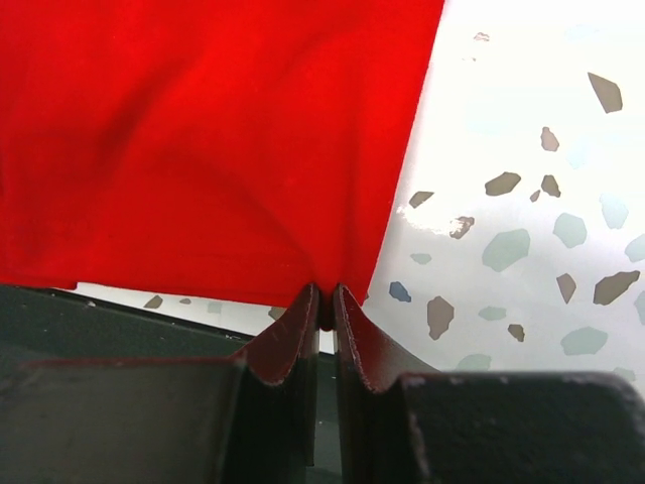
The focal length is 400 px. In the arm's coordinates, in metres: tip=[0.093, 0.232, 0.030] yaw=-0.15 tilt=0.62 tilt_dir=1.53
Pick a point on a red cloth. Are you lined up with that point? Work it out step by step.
Red cloth: at (205, 146)
Where the gripper would land if lowered straight down: (329, 287)
Gap right in the picture ≈ -0.046 m
Gap up in the picture ≈ 0.055 m
Picture right, in the arm's axes = (cos(yaw), sin(yaw)) = (cos(-0.15), sin(-0.15)) = (0.989, -0.149)
Picture up, in the arm's axes = (-sin(yaw), cos(yaw)) = (0.149, 0.989)
Move = gap right * picture right + gap up * picture up = -0.046 * (0.989, -0.149) + 0.055 * (0.149, 0.989) = (-0.037, 0.061) m
New position = tip + move = (0.093, 0.232) + (-0.037, 0.061) = (0.056, 0.293) m
Distance to move = sqrt((-0.037)^2 + 0.061^2) = 0.071 m
Lined up (within 0.02 m)? 0.071 >= 0.02, so no
